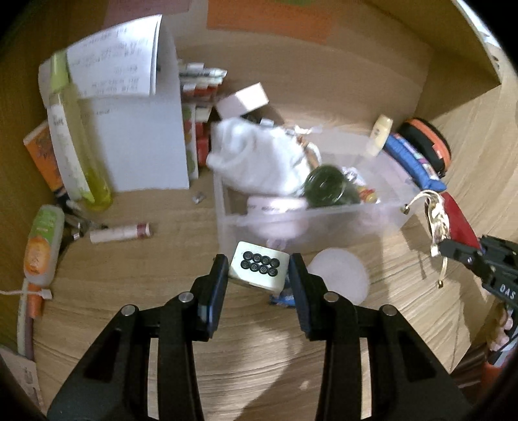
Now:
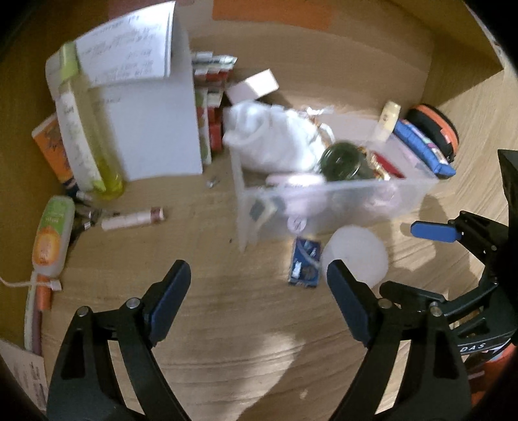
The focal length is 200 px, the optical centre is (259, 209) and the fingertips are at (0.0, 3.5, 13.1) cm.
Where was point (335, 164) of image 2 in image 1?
[319, 188]
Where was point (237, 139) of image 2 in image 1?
[220, 161]
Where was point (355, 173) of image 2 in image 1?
[339, 197]
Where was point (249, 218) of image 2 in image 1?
[230, 241]
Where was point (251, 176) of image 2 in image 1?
[235, 194]
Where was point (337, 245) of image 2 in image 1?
[317, 267]
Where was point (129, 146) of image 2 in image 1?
[117, 158]
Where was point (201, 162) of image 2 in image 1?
[188, 177]
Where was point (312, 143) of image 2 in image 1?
[296, 166]
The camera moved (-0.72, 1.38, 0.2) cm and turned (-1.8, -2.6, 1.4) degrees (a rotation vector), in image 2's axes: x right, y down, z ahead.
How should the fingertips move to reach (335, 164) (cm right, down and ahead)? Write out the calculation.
Match in image 1: (319, 188)
Lens distortion: too large to triangulate
Depth by eye ~ 16.1 cm
Right of the camera ~ 6.6 cm
Down from the camera ~ -4.0 cm
From the fingertips = (right, down, depth) - fingertips = (6.6, -4.0, 16.1) - (0.0, 3.5, 13.1) = (6.6, -7.5, 3.0) cm
If I closed now, would that point be between the fingertips? no
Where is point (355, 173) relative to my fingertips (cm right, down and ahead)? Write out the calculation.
Match in image 1: (339, 197)
Lens distortion: too large to triangulate
Depth by eye ~ 14.7 cm
Right of the camera ~ 7.8 cm
Down from the camera ~ -2.9 cm
From the fingertips = (right, down, depth) - fingertips = (7.8, -2.9, 14.7) - (0.0, 3.5, 13.1) = (7.8, -6.4, 1.6) cm
If I closed now, would that point be between the fingertips? no
